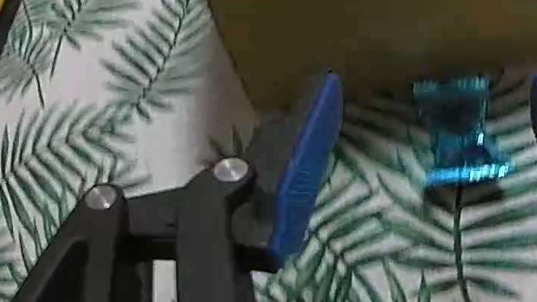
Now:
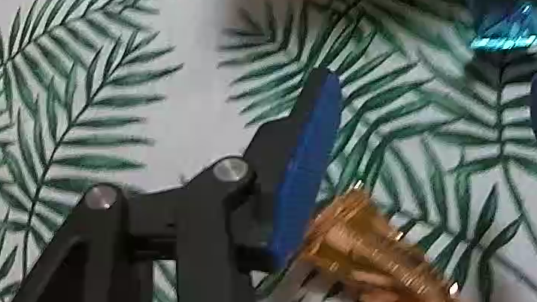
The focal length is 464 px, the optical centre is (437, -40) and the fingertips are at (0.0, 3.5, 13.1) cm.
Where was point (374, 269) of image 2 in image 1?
out of view
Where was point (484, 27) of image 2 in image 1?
[441, 152]
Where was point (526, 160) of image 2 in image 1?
[483, 280]
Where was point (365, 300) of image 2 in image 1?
out of view
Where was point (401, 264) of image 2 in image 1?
out of view
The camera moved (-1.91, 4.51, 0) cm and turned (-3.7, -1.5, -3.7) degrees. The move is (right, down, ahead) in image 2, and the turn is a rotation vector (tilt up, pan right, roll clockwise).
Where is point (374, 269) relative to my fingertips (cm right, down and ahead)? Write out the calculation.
In image 1: out of view, so can't triangulate
Depth by eye: about 11.6 cm
Right of the camera: about -1.9 cm
Down from the camera: about 9.3 cm
From the fingertips = (right, down, depth) - fingertips = (-1.9, 9.3, 11.6) - (0.0, 3.5, 13.1) = (-1.9, 5.8, -1.5) cm
Is that point where the fingertips would close? no
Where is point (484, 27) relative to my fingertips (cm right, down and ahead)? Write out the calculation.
In image 1: (441, 152)
Lens distortion: too large to triangulate
Depth by eye: about 19.5 cm
Right of the camera = (x - centre x) * depth / focal length = (484 - 437) * 19.5 / 464 = 2.0 cm
Down from the camera = (y - centre y) * depth / focal length = (27 - (-40)) * 19.5 / 464 = 2.8 cm
From the fingertips = (right, down, depth) - fingertips = (2.0, 2.8, 19.5) - (0.0, 3.5, 13.1) = (2.0, -0.7, 6.4) cm
Is that point where the fingertips would close? no
